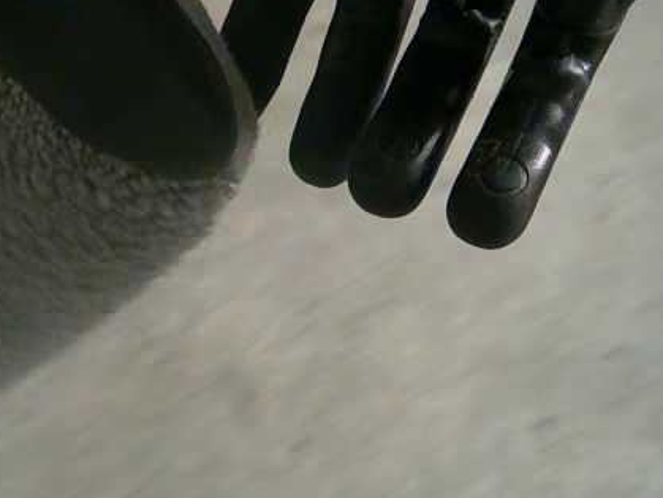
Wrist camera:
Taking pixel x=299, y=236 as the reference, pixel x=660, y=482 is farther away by 90mm.
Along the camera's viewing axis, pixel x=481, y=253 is 670mm out.
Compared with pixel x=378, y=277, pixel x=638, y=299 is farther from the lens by 111mm.
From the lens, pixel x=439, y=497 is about 589mm away.
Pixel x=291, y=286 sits 582mm from the camera.
